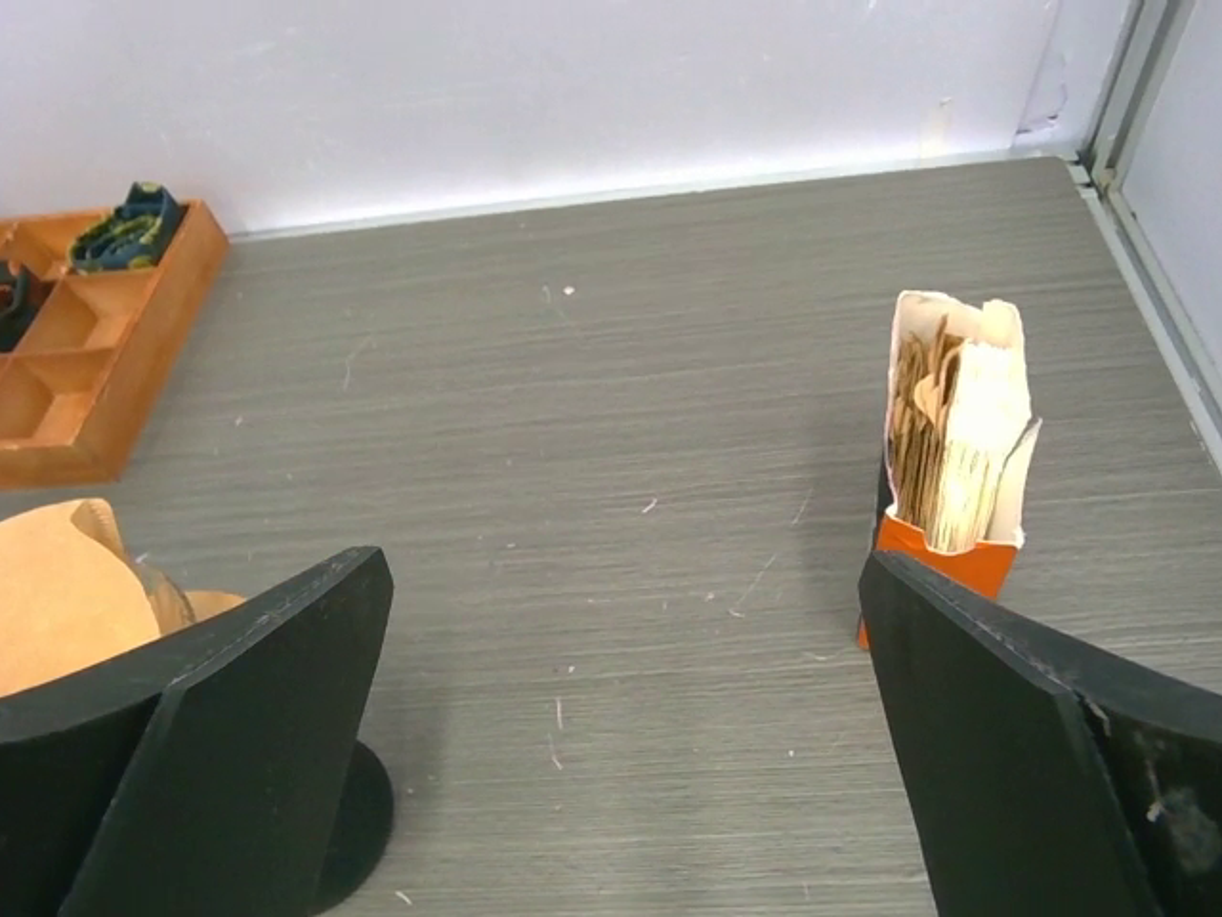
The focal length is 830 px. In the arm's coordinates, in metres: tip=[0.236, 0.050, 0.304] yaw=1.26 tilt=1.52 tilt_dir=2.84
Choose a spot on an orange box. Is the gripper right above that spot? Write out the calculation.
Orange box: at (980, 564)
Spot straight below the gripper: (718, 886)
Offset right in the image ≈ 0.119 m
Offset up in the image ≈ 0.095 m
Image right, in the arm's axes = (cos(yaw), sin(yaw)) = (cos(1.26), sin(1.26)) = (0.306, 0.952)
Image up, in the arm's axes = (-sin(yaw), cos(yaw)) = (-0.952, 0.306)
Move = offset right × image right + offset up × image up = 0.119 × (0.306, 0.952) + 0.095 × (-0.952, 0.306) = (-0.054, 0.142) m
New position = tip + move = (0.236, 0.050) + (-0.054, 0.142) = (0.182, 0.192) m
Length of the move = √((-0.054)² + 0.142²) = 0.152 m
Lined up (within 0.02 m)? 0.152 ≥ 0.02, so no
